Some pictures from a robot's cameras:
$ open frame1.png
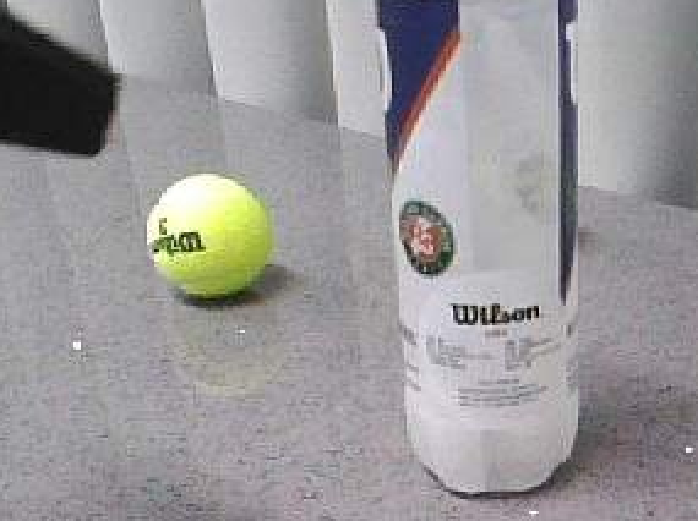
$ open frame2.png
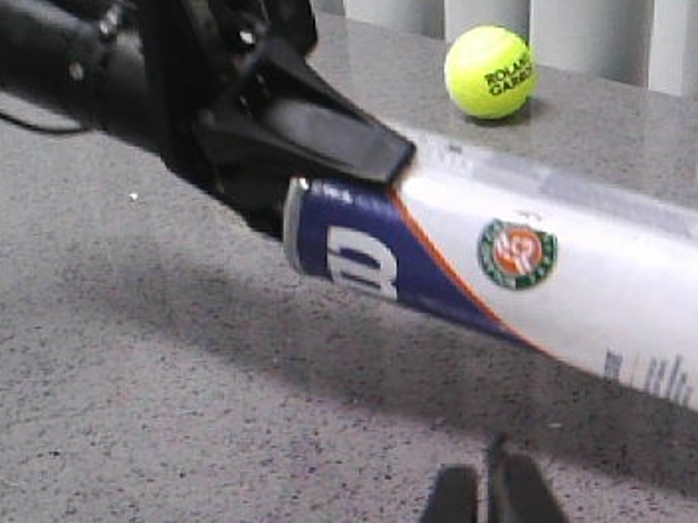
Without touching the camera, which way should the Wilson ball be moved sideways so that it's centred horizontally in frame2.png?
Left
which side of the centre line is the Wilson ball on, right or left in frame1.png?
Left
